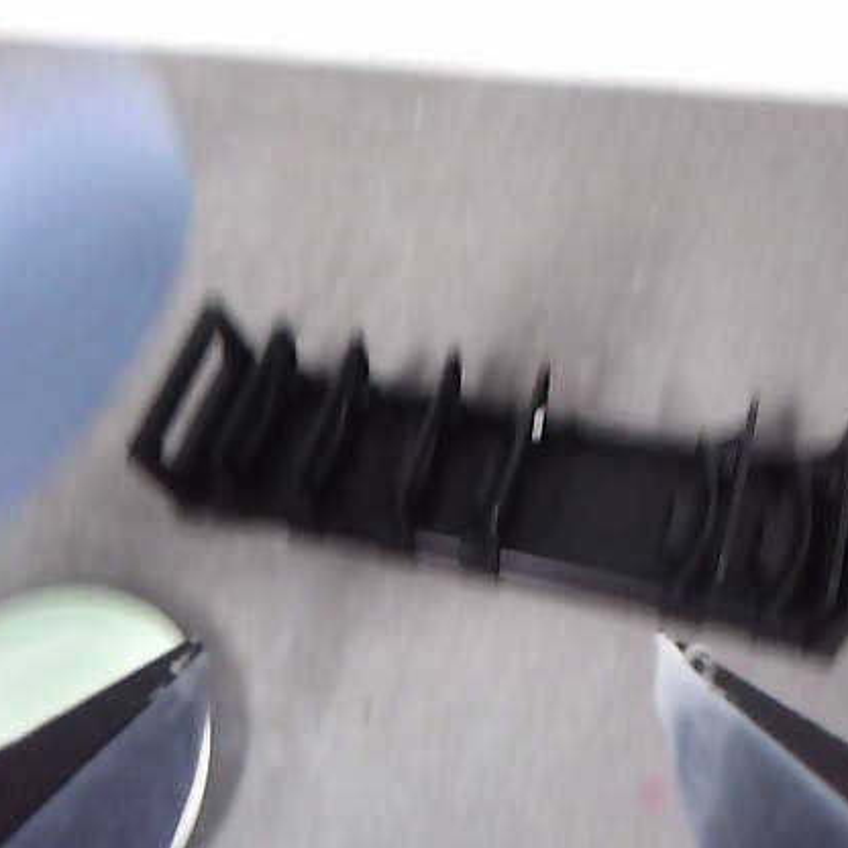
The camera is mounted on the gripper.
The rack @ (x=518, y=490) — how far ahead of the fingertips along the approach axis?
approximately 41 centimetres
distance left right from fingers to the rack @ (x=518, y=490)?
right 4 centimetres
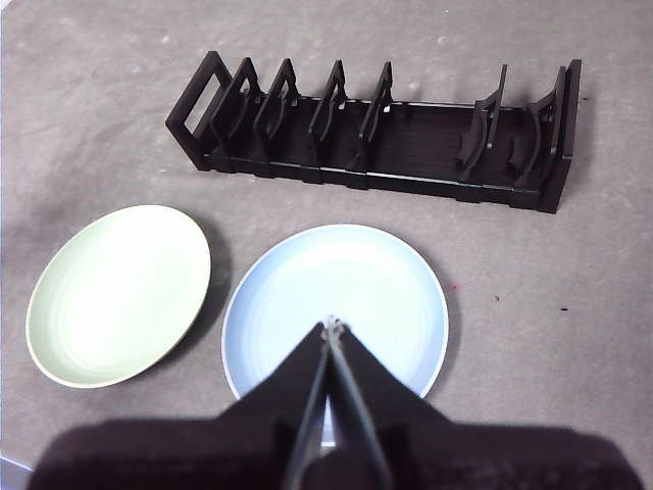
The green plate @ (x=117, y=293) — how far ahead of the fingertips along the approach axis?
approximately 34 centimetres
distance left right from fingers to the green plate @ (x=117, y=293)?
left 23 centimetres
